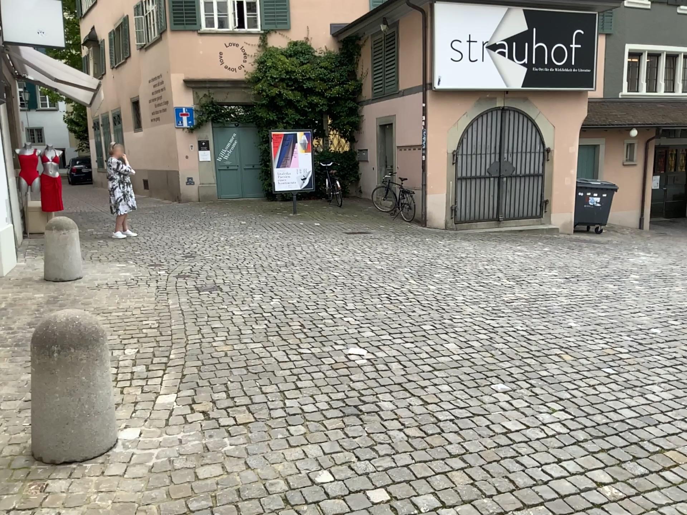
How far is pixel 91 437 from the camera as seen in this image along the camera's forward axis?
271 cm

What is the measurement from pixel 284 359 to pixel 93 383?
5.23ft

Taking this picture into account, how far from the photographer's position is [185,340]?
4.44m

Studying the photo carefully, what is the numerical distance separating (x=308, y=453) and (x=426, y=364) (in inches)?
59.1

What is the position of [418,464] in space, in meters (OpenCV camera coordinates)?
(0.39, 1.00, 2.76)

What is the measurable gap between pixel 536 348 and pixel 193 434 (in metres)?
2.80

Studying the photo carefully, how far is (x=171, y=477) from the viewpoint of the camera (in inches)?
102

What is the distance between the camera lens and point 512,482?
2.63 metres

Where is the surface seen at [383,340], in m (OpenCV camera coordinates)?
(0.37, 0.67, 4.59)

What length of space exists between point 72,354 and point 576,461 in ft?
8.16

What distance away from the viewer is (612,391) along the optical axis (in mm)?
3693

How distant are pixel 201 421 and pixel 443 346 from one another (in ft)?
6.92

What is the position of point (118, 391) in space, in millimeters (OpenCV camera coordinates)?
(-1335, 814, 3465)

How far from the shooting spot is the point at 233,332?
4664 millimetres

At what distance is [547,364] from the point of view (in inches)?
164

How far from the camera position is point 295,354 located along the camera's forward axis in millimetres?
4215

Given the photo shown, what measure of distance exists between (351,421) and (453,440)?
0.56 meters

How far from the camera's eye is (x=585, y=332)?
195 inches
